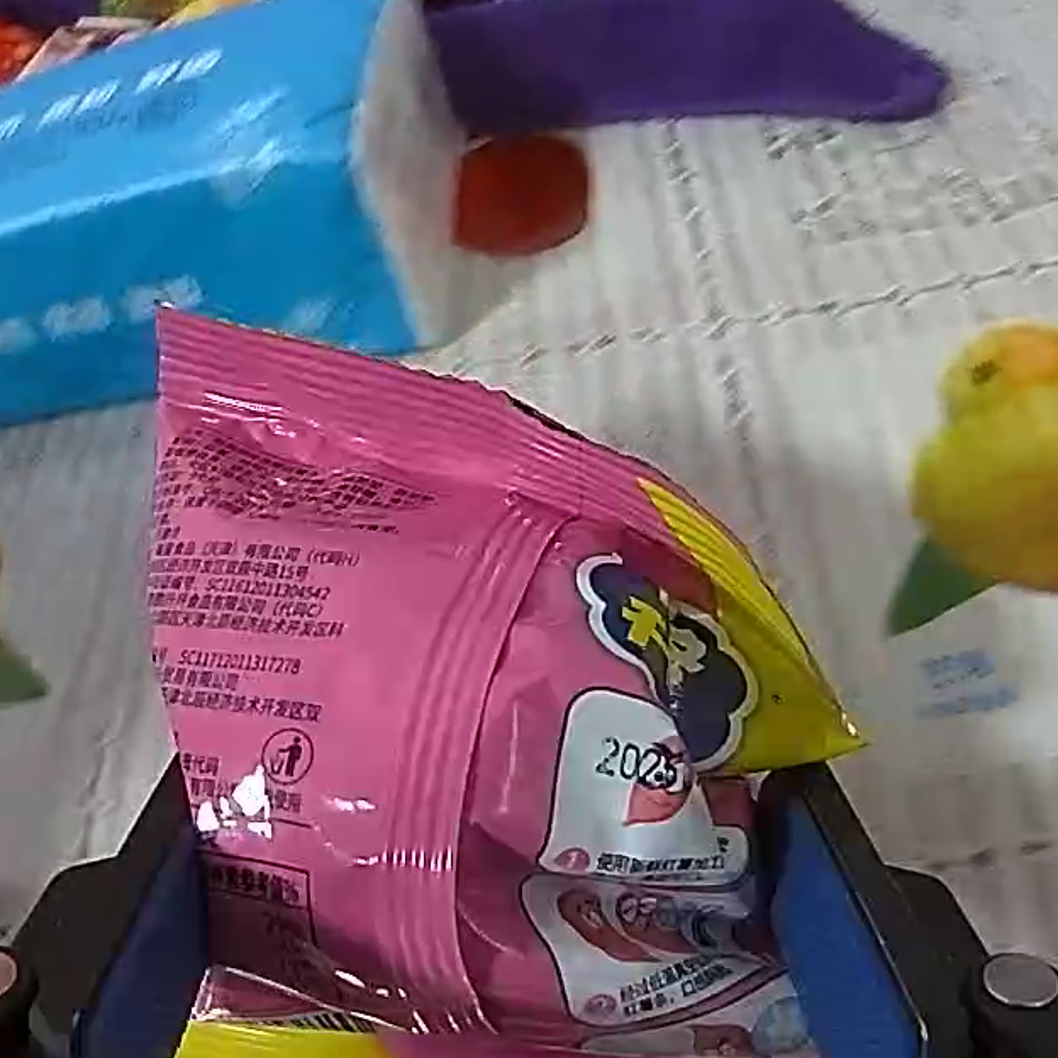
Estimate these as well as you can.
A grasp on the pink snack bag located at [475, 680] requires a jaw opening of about seven centimetres.
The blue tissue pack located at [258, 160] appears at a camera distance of nineteen centimetres.
